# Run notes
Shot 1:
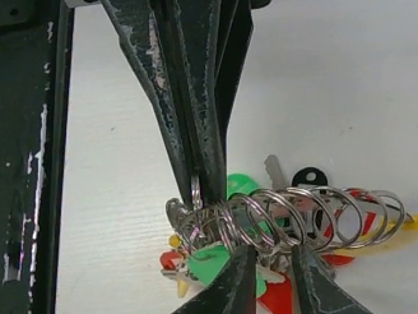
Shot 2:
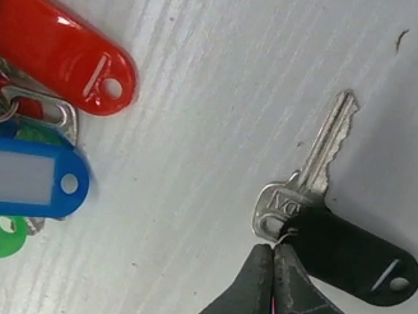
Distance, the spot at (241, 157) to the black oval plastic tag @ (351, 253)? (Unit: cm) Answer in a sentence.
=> Between the spot at (241, 157) and the black oval plastic tag @ (351, 253), the distance is 4.5 centimeters.
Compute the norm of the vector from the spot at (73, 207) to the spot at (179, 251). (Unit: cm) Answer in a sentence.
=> Going straight from the spot at (73, 207) to the spot at (179, 251) covers 3.6 centimeters.
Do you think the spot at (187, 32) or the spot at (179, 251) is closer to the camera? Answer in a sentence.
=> Of the spot at (187, 32) and the spot at (179, 251), the one in front from the camera's view is the spot at (187, 32).
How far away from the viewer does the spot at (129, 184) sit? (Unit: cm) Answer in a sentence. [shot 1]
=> The camera sees the spot at (129, 184) at a depth of 32.9 centimeters.
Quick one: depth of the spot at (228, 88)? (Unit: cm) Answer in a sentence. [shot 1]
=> Seen from the camera, the spot at (228, 88) lies at a depth of 18.3 centimeters.
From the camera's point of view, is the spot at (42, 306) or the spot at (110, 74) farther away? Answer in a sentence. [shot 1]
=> Between the spot at (110, 74) and the spot at (42, 306), the greater distance from the camera belongs to the spot at (110, 74).
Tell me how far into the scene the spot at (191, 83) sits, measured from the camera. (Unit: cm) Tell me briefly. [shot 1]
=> The spot at (191, 83) is at a depth of 14.8 centimeters.
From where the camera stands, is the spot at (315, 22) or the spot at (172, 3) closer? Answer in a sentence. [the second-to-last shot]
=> Checking the spot at (315, 22) against the spot at (172, 3), the one with less depth is the spot at (172, 3).
